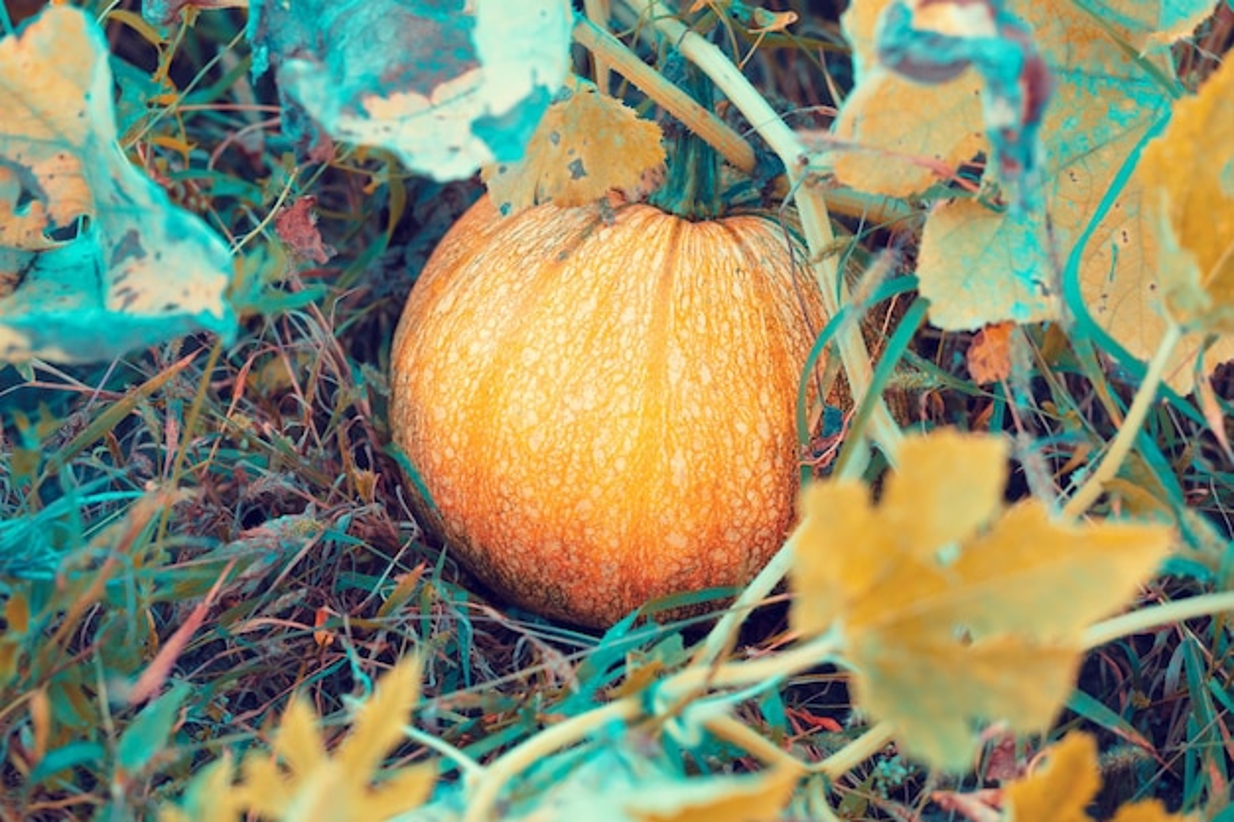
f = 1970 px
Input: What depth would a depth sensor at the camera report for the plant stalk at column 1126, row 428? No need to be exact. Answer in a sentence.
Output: I'd say 889 mm.
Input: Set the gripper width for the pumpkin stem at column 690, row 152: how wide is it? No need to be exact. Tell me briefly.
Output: About 29 mm across.
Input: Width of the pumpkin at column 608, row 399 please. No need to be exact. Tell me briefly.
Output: About 254 mm across.
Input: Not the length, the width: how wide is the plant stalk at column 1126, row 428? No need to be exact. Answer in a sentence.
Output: My estimate is 9 mm.
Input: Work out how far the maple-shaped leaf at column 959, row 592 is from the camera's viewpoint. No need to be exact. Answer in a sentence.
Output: The camera is 788 mm from the maple-shaped leaf at column 959, row 592.
